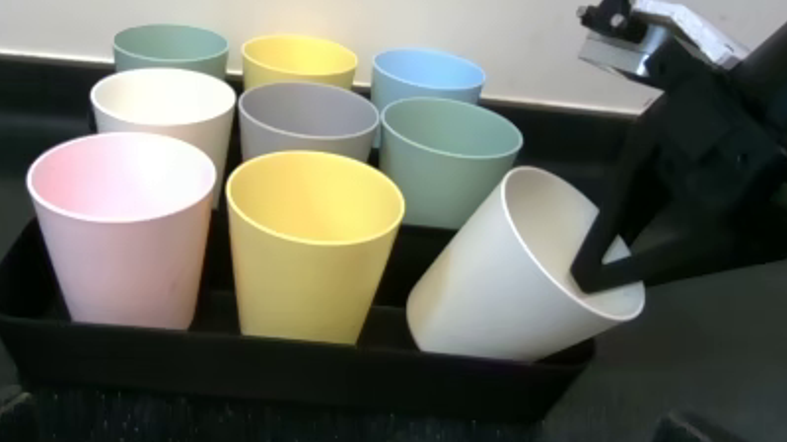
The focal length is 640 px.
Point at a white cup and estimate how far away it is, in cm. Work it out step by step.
Pixel: (501, 306)
Edge pixels: (471, 217), (551, 351)
Apparent span = √((551 − 471)² + (351 − 217)²) = 156 px
Real span ≈ 6.3 cm
Depth = focal length × real span / apparent span = 640 × 6.3 / 156 = 25.8 cm
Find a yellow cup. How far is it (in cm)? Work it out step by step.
Pixel: (312, 202)
Edge pixels: (303, 337), (319, 152)
Apparent span = √((319 − 303)² + (337 − 152)²) = 186 px
Real span ≈ 8.4 cm
Depth = focal length × real span / apparent span = 640 × 8.4 / 186 = 28.9 cm
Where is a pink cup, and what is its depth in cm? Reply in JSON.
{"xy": [119, 184], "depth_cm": 29.7}
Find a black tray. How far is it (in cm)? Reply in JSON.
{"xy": [212, 362], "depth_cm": 26.6}
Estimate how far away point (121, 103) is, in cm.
35.4
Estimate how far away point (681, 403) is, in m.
0.311
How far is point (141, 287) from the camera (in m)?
0.263
